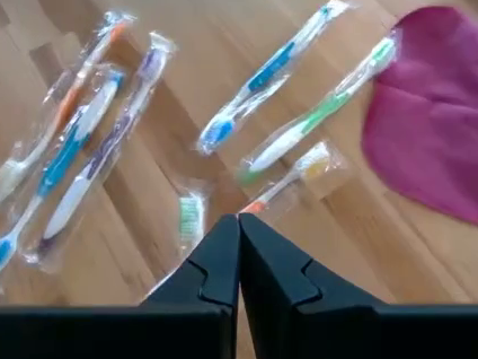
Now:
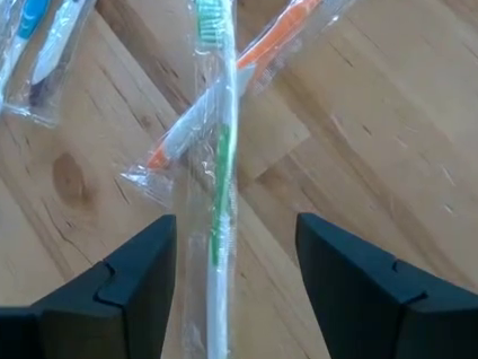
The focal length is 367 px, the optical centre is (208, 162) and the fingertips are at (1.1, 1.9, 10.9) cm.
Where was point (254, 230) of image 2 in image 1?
out of view
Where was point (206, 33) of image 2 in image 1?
[185, 229]
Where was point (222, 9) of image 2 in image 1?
[197, 215]
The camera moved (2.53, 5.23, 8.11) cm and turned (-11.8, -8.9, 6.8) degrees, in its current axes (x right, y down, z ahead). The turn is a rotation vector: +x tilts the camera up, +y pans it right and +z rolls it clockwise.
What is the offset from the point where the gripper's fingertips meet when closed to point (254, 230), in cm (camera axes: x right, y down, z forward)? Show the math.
In image 1: out of view, so can't triangulate
Depth: about 16.6 cm
Right of the camera = (x - centre x) * depth / focal length = (254 - 208) * 16.6 / 367 = 2.1 cm
Down from the camera = (y - centre y) * depth / focal length = (230 - 162) * 16.6 / 367 = 3.1 cm
Offset = (right, down, depth) - fingertips = (2.1, 3.1, 16.6) - (1.1, 1.9, 10.9) = (1.0, 1.2, 5.7) cm
Is that point where the fingertips would close? no
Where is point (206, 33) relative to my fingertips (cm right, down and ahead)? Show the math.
In image 1: (185, 229)
Lens distortion: small
Without the rotation = (185, 229) rotated by (11.8, 8.9, -6.8) degrees = (246, 152)
Disparity in y = 152 - 33 = 119 px
Pixels from centre = 152 - 162 = -10 px
Depth = (focal length * move down - pixels from centre * move ahead) / disparity = (367 * 5.23 - (-10) * 8.11) / 119 = (1919.41 - (-81.1)) / 119 = 2000.51 / 119 = 16.8 cm
Right of the camera = (x - centre x) * depth / focal length = (206 - 208) * 16.8 / 367 = -0.1 cm
Down from the camera = (y - centre y) * depth / focal length = (33 - 162) * 16.8 / 367 = -5.9 cm
Offset = (right, down, depth) - fingertips = (-0.1, -5.9, 16.8) - (1.1, 1.9, 10.9) = (-1.2, -7.8, 5.9) cm
Is that point where the fingertips would close? no
